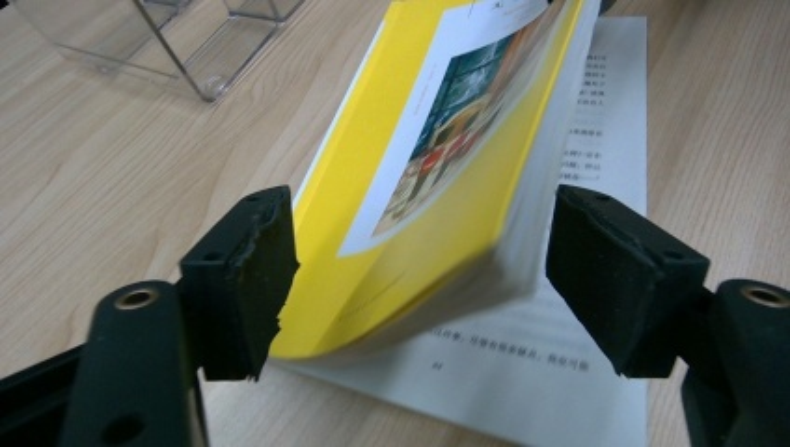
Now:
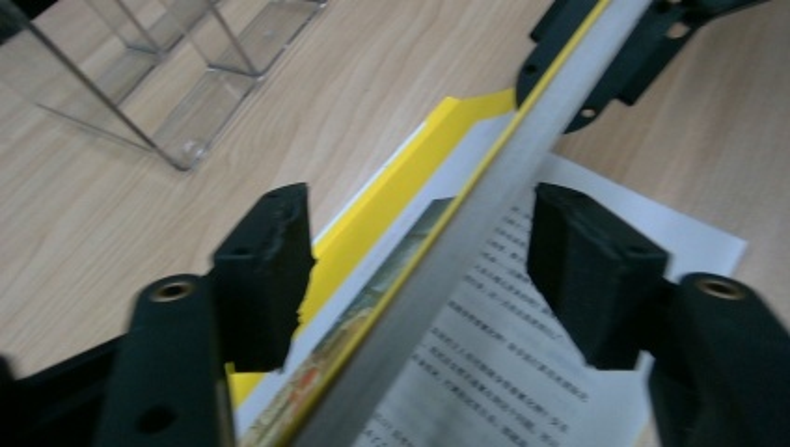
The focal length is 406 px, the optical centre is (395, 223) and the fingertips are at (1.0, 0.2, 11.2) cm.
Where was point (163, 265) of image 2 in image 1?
[186, 185]
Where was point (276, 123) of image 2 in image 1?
[299, 62]
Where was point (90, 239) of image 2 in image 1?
[109, 165]
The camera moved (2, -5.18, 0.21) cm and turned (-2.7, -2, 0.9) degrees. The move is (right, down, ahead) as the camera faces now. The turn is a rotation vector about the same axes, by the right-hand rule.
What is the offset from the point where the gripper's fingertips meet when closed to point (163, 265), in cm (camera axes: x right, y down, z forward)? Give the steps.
Match in image 1: (186, 185)
Lens distortion: small
Corrected for the turn = (186, 185) rotated by (2.7, 2, -0.9) degrees = (202, 170)
Parallax in y = 170 - 265 = -95 px
Pixels from centre = 170 - 223 = -53 px
Depth = (focal length * move down - pixels from centre * move ahead) / parallax = (406 * (-5.18) - (-53) * 0.21) / (-95) = (-2103.08 - (-11.13)) / (-95) = -2091.95 / (-95) = 22.0 cm
Right of the camera = (x - centre x) * depth / focal length = (163 - 395) * 22.0 / 406 = -12.6 cm
Down from the camera = (y - centre y) * depth / focal length = (265 - 223) * 22.0 / 406 = 2.3 cm
From the fingertips = (right, down, depth) - fingertips = (-12.6, 2.3, 22.0) - (1.0, 0.2, 11.2) = (-13.6, 2.1, 10.8) cm
Between the fingers? no
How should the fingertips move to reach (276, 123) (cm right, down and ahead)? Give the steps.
Match in image 1: (299, 62)
Lens distortion: small
Corrected for the turn = (299, 62) rotated by (2.7, 2, -0.9) degrees = (309, 42)
Parallax in y = 42 - 123 = -81 px
Pixels from centre = 42 - 223 = -181 px
Depth = (focal length * move down - pixels from centre * move ahead) / parallax = (406 * (-5.18) - (-181) * 0.21) / (-81) = (-2103.08 - (-38.01)) / (-81) = -2065.07 / (-81) = 25.5 cm
Right of the camera = (x - centre x) * depth / focal length = (276 - 395) * 25.5 / 406 = -7.5 cm
Down from the camera = (y - centre y) * depth / focal length = (123 - 223) * 25.5 / 406 = -6.3 cm
From the fingertips = (right, down, depth) - fingertips = (-7.5, -6.3, 25.5) - (1.0, 0.2, 11.2) = (-8.5, -6.5, 14.3) cm
Between the fingers? no
